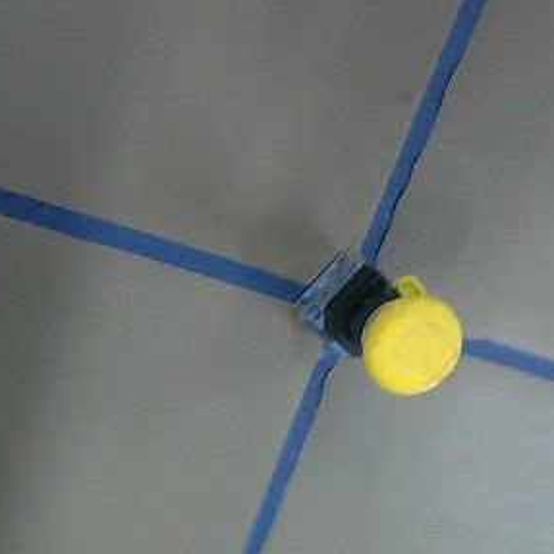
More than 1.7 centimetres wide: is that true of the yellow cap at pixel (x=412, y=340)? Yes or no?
yes

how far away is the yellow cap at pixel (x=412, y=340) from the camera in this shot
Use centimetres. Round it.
I'd say 32 centimetres.

